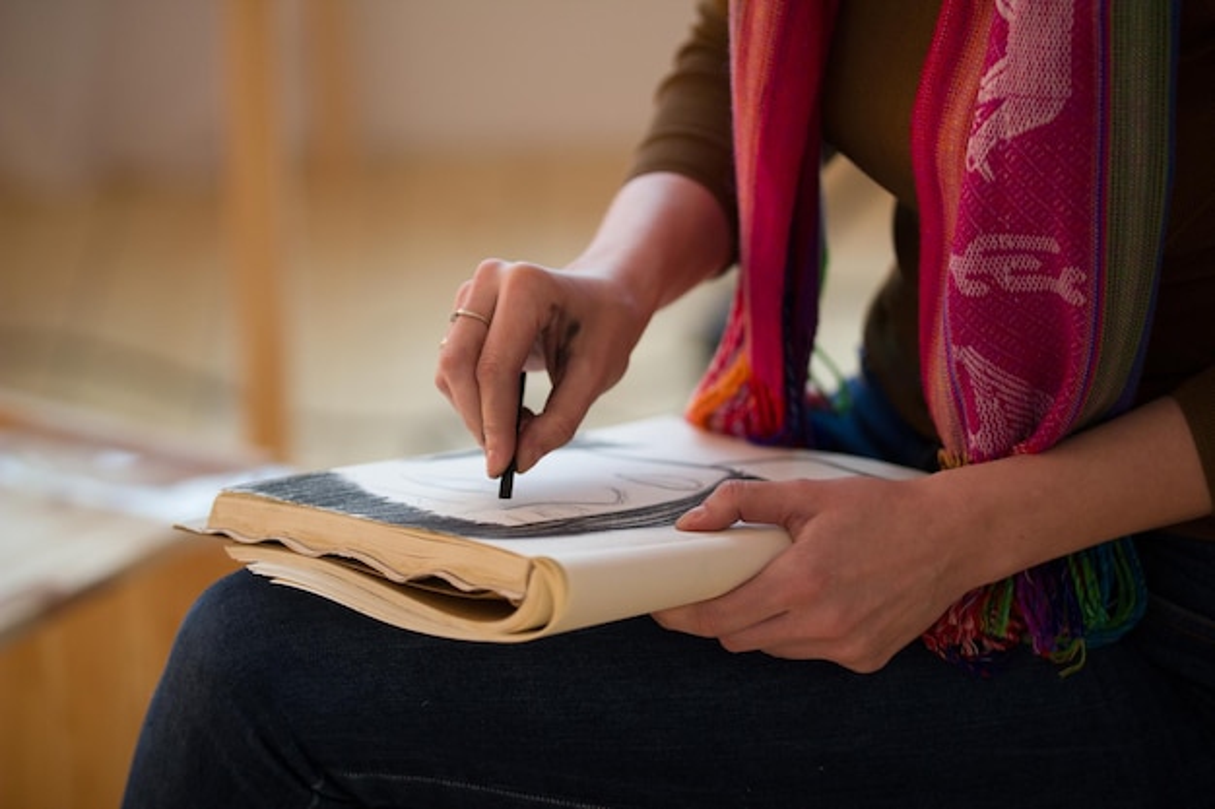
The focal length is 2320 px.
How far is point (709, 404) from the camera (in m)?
1.482
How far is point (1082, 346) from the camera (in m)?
1.239
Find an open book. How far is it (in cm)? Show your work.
Pixel: (519, 540)
Endpoints: (193, 528), (909, 476)
Size in the image = √((909 − 193)² + (528 − 476)²) = 718 px
True size ≈ 37.0 cm
Distance from the camera = focal length × true size ÷ size in the image = 2320 × 37.0 ÷ 718 = 119.6 cm
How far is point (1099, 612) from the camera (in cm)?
127.8
